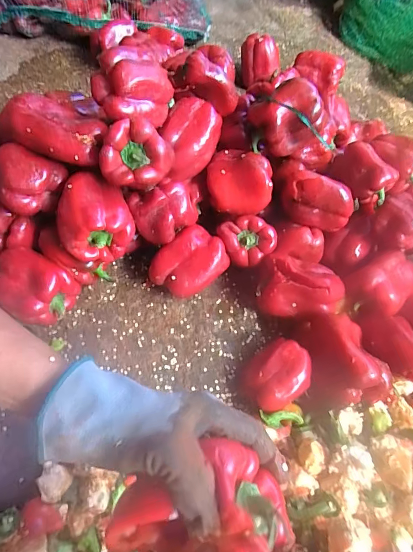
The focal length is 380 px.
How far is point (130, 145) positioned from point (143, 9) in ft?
0.843

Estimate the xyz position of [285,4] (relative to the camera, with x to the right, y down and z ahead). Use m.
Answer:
(0.124, -0.428, 0.596)

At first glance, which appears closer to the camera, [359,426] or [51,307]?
[359,426]

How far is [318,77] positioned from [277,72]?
14.2 centimetres

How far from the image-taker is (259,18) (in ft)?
1.950

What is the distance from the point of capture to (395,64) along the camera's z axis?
1.883 ft

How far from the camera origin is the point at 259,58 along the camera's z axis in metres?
0.547

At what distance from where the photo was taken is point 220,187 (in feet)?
1.540

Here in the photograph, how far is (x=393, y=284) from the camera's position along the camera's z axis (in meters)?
0.431

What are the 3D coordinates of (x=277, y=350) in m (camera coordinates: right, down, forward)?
(0.082, 0.085, 0.434)

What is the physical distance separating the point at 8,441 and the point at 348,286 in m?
0.413

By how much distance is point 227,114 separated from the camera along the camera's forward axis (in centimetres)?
45.0

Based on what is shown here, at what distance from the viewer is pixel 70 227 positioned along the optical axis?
0.413 meters

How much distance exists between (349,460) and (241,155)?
1.142 feet

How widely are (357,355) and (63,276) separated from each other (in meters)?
0.339

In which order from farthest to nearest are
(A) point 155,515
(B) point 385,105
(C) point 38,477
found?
(B) point 385,105 > (C) point 38,477 > (A) point 155,515

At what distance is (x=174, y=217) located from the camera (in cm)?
44.8

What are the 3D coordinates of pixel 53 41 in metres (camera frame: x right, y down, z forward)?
(-0.233, -0.356, 0.575)

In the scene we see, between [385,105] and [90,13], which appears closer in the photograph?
[90,13]

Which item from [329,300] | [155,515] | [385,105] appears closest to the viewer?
[155,515]

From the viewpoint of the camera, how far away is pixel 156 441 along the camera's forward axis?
220 millimetres

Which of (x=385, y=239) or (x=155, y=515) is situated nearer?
(x=155, y=515)

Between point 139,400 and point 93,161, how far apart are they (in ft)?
0.925
